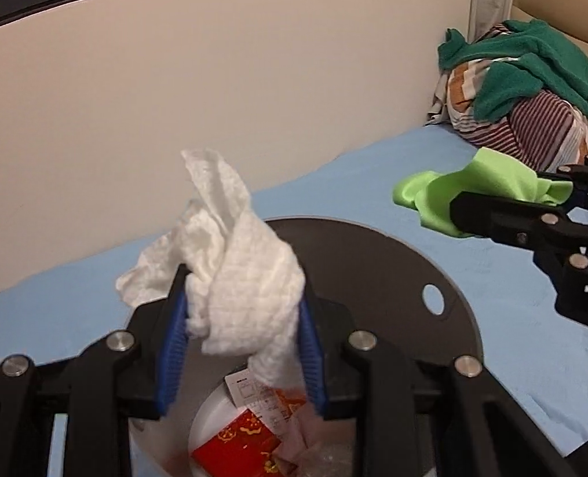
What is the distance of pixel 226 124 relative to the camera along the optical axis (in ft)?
2.315

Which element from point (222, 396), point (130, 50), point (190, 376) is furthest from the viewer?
point (130, 50)

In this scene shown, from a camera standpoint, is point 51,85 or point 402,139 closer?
point 51,85

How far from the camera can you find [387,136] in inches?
40.43

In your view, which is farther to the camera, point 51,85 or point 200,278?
point 51,85

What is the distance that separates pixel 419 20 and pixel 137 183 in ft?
2.955

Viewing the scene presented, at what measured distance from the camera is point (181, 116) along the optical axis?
25.09 inches

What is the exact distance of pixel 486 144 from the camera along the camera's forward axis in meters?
0.916

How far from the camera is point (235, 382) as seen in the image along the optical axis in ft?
1.369

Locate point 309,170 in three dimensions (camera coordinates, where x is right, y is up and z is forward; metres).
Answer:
(0.040, 0.174, 0.908)

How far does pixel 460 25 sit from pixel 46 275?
1424 millimetres

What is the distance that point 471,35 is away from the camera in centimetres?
103.0

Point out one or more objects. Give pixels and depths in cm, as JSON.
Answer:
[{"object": "red packet", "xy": [245, 465], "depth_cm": 34.6}, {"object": "white paper towel", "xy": [233, 274], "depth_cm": 10.2}]

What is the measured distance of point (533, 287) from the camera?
1.839ft

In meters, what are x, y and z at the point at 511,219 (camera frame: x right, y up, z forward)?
(0.072, 0.004, 0.102)

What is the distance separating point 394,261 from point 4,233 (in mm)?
686

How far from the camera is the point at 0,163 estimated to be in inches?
18.27

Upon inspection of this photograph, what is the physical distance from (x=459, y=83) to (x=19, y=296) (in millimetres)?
1293
